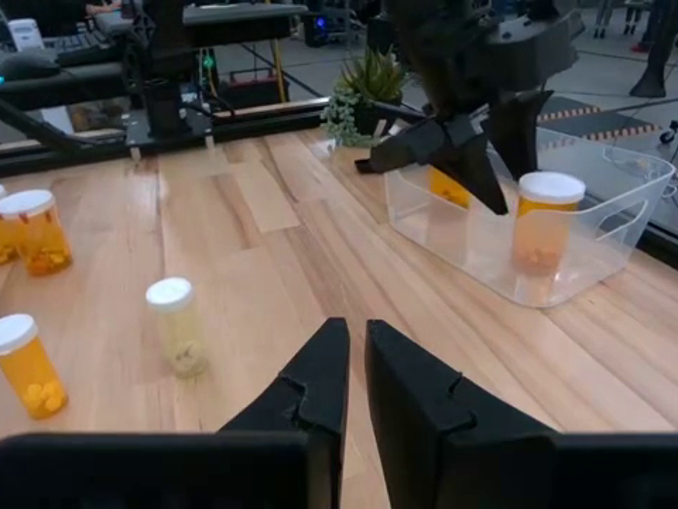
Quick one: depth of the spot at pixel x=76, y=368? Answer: 30.4 cm
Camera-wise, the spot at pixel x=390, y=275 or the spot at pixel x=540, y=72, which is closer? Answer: the spot at pixel x=540, y=72
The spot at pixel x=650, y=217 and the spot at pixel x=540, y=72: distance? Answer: 18.5 cm
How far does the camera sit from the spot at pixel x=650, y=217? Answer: 39.9 cm
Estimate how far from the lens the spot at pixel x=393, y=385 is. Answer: 8.3 cm
